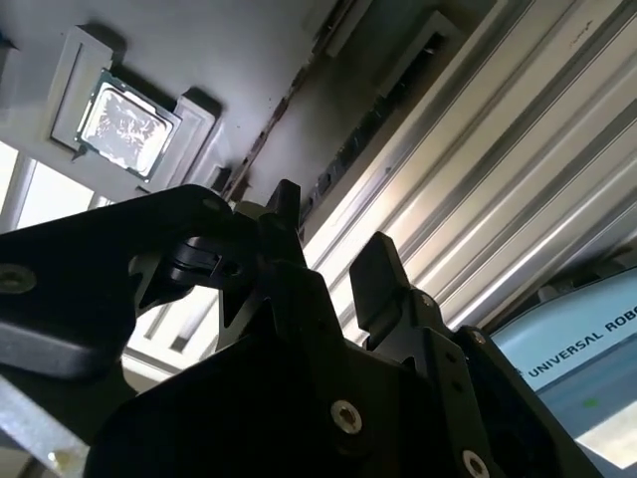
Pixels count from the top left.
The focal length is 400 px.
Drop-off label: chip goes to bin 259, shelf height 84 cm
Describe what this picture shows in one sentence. A black robotic gripper is seen up close in front of a grey surface holding a square silver processor chip, with ridged metal panels and part of a light blue robot beside it.
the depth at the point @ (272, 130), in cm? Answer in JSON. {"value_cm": 18.4}
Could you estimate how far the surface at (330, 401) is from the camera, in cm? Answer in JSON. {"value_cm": 6.3}
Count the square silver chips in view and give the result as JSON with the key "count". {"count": 1}
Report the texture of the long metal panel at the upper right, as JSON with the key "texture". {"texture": "parallel ridges"}
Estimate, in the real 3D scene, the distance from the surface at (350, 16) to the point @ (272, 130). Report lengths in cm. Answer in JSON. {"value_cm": 5.9}
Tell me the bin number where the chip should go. Bin 259
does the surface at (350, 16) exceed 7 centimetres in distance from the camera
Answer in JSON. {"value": true}
